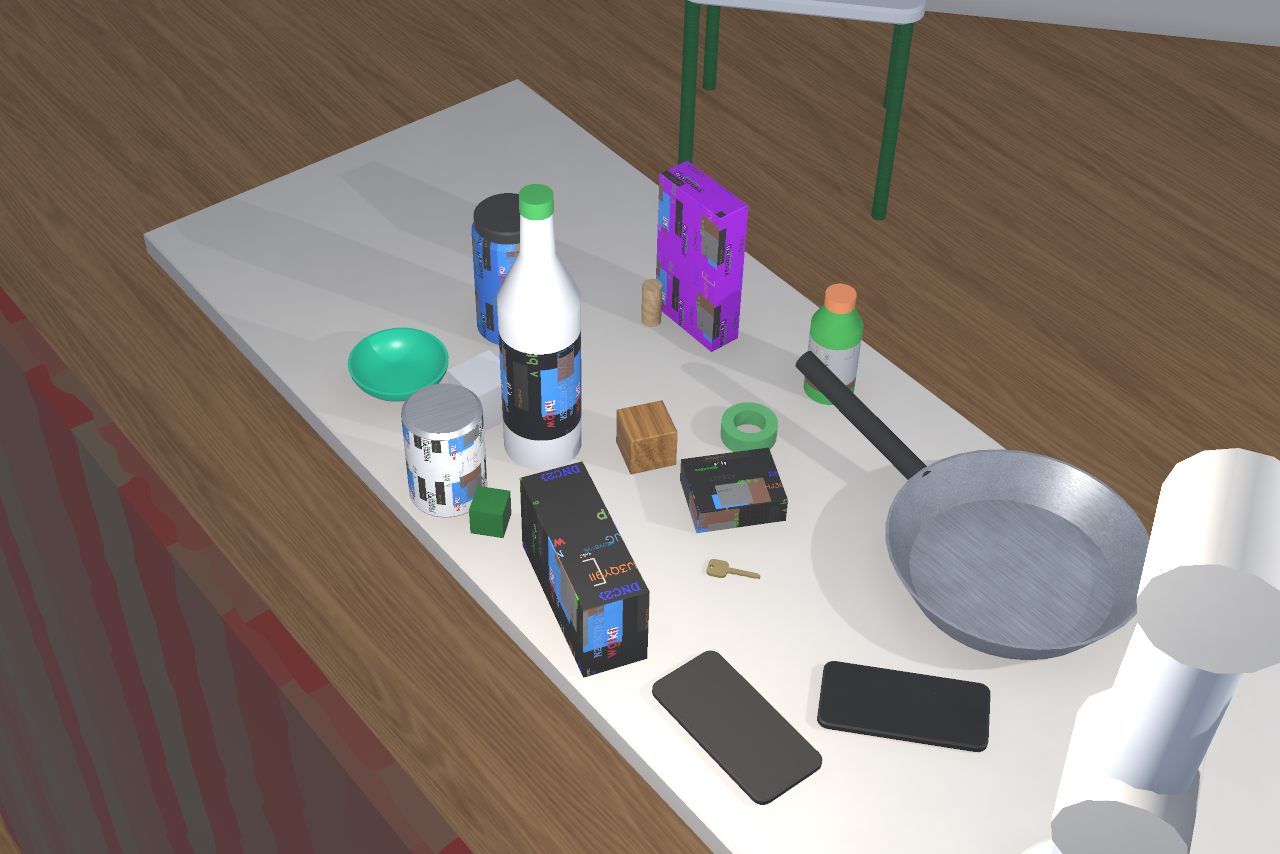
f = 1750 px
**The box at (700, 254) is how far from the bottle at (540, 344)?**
~25 centimetres

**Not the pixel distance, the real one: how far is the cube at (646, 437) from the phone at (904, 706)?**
~36 centimetres

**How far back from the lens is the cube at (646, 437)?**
~166 centimetres

